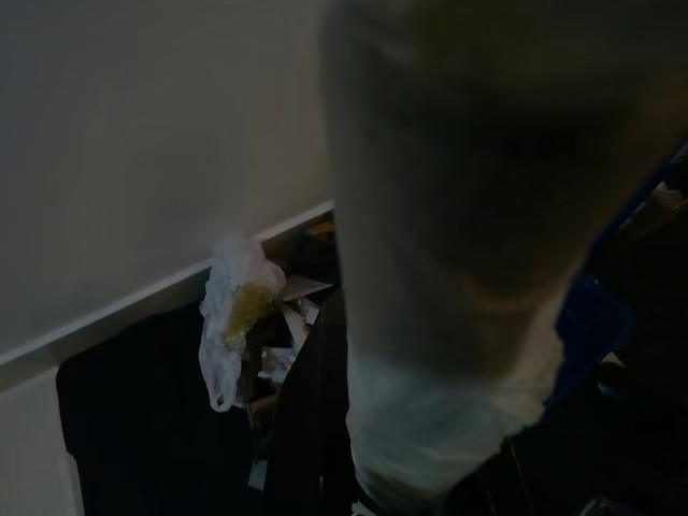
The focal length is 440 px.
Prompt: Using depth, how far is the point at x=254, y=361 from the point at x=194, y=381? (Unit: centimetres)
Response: The point at x=194, y=381 lies at a distance from the point at x=254, y=361 of about 13.2 centimetres.

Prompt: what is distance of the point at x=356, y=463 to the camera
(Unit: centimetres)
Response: The depth of the point at x=356, y=463 is 6.3 centimetres.

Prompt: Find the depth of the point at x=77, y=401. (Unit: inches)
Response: Looking through the camera, the point at x=77, y=401 is about 28.6 inches away.

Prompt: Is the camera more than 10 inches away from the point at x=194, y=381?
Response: yes

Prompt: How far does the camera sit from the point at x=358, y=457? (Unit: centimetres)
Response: From where the picture was taken, the point at x=358, y=457 is about 6.3 centimetres away.

